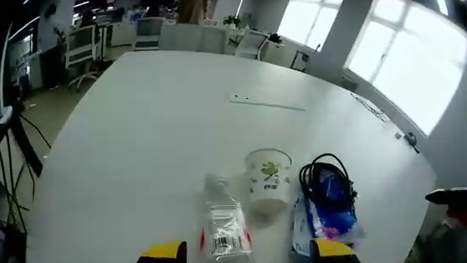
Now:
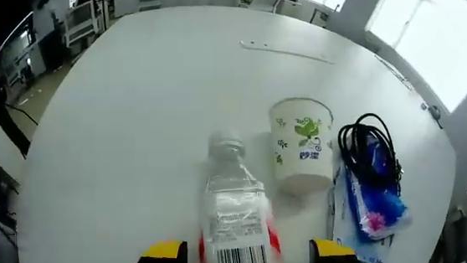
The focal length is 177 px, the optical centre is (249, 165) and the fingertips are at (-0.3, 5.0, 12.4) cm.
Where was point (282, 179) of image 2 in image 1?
[253, 203]
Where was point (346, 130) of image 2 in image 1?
[306, 168]
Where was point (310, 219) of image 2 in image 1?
[276, 231]
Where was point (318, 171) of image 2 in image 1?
[276, 197]
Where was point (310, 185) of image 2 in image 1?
[272, 207]
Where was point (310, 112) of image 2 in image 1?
[272, 158]
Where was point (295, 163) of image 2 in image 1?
[261, 192]
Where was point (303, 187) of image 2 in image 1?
[267, 208]
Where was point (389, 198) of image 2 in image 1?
[343, 216]
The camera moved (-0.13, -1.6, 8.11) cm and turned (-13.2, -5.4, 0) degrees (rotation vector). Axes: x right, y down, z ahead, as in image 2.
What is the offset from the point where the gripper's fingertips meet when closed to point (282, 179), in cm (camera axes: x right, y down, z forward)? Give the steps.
Match in image 1: (253, 203)
Lens distortion: small
Without the rotation = (253, 203) rotated by (13.2, 5.4, 0) degrees = (270, 162)
Shift in y = 162 - 179 = -17 px
Pixels from centre = 162 - 165 = -3 px
Depth = (focal length · move down - pixels from centre · move ahead) / shift = (177 · (-1.6) - (-3) · 8.11) / (-17) = (-283.2 - (-24.33)) / (-17) = -258.87 / (-17) = 15.2 cm
Right of the camera = (x - centre x) · depth / focal length = (282 - 249) · 15.2 / 177 = 2.8 cm
Down from the camera = (y - centre y) · depth / focal length = (179 - 165) · 15.2 / 177 = 1.2 cm
Offset = (right, down, depth) - fingertips = (2.8, 1.2, 15.2) - (-0.3, 5.0, 12.4) = (3.1, -3.8, 2.8) cm
Between the fingers? no
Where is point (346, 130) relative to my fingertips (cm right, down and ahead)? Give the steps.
Match in image 1: (306, 168)
Lens distortion: too large to triangulate
Estimated depth ≈ 21.6 cm
Right of the camera ≈ 13.6 cm
Down from the camera ≈ -4.9 cm
Offset = (right, down, depth) - fingertips = (13.6, -4.9, 21.6) - (-0.3, 5.0, 12.4) = (13.9, -9.9, 9.2) cm
Between the fingers? no
